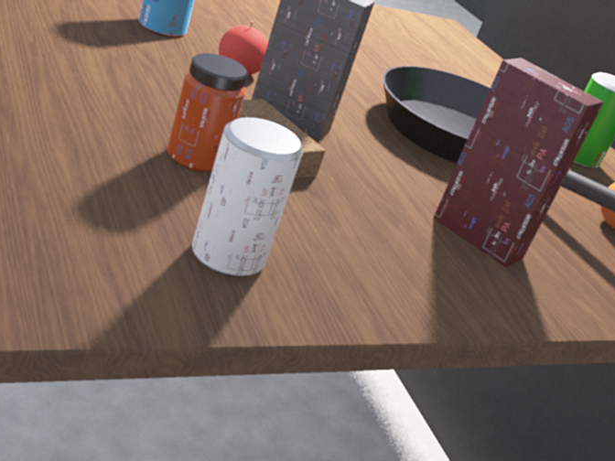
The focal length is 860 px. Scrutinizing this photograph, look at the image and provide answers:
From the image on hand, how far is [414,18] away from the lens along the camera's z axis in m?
1.627

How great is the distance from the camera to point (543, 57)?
1587 millimetres

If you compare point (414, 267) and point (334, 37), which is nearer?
point (414, 267)

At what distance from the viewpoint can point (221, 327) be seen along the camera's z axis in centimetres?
66.7

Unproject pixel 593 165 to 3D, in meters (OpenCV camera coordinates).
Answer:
(0.405, -0.093, 1.213)

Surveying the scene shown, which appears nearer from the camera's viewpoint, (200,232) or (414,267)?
(200,232)

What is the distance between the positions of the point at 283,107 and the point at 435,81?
12.49 inches

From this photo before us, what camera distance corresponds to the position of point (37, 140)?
823 millimetres

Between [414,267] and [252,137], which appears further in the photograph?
[414,267]

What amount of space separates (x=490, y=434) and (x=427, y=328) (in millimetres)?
1003

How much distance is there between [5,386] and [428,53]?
976 millimetres

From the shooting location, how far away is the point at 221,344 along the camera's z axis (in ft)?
2.132

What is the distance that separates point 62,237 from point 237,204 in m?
0.147

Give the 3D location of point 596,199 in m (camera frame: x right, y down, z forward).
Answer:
(0.331, -0.035, 0.983)

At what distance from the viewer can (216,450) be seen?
161.5 cm

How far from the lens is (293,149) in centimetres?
68.6

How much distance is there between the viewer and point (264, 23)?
1332 mm
